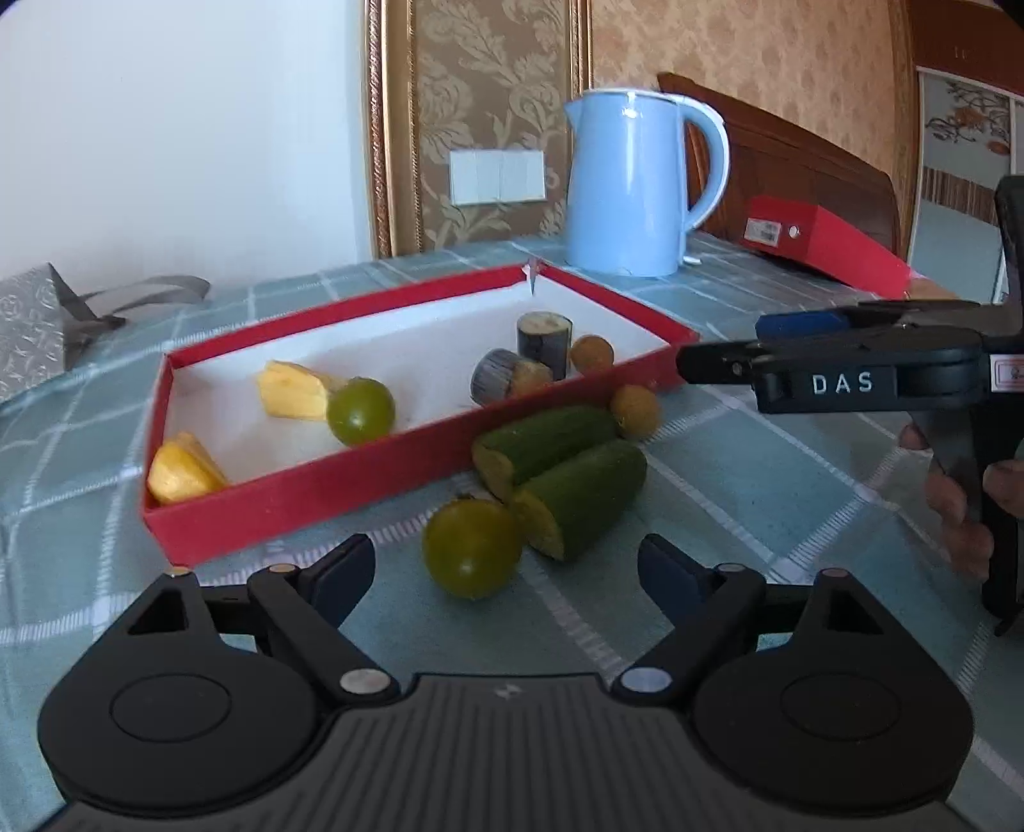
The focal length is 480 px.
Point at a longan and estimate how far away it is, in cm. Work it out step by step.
Location: (634, 411)
Edge pixels: (626, 385), (648, 438)
Span in the image = sqrt((648 - 626)^2 + (438 - 385)^2) = 57 px
Actual span ≈ 2.9 cm
Distance = focal length * actual span / span in the image = 480 * 2.9 / 57 = 24.4 cm
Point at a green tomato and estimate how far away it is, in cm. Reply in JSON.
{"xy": [360, 411], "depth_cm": 22.0}
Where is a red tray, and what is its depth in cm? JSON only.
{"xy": [308, 493], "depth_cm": 18.0}
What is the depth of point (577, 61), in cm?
66.0
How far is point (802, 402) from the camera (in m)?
0.137
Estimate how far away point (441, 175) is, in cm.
66.3
